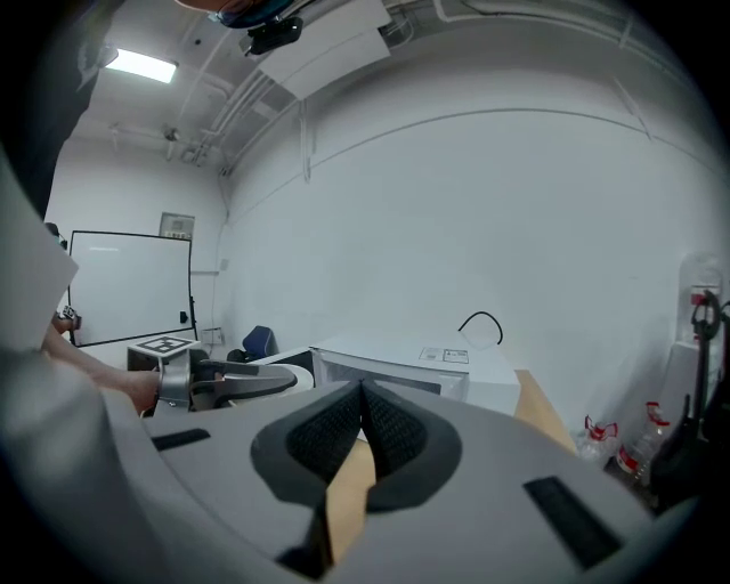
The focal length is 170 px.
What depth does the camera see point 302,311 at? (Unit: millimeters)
It's 1185 millimeters away.
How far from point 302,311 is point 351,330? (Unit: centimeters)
Around 42.3 centimeters.
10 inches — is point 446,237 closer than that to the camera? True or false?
false
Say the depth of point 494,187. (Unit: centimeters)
Its depth is about 60.2 centimeters.
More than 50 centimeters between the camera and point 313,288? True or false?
true
